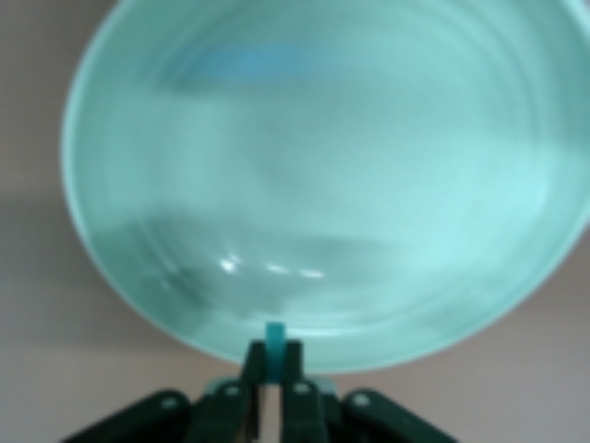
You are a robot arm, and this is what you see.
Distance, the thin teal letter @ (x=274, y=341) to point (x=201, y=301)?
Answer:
4.7 centimetres
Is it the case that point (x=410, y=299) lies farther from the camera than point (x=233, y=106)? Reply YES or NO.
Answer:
YES
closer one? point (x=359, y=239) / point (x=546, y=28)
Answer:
point (x=546, y=28)
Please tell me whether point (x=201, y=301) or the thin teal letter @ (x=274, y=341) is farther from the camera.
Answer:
point (x=201, y=301)
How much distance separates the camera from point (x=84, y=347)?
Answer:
21.3 centimetres
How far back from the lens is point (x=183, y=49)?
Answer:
11.2 centimetres
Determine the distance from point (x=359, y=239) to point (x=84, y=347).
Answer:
17.7 centimetres
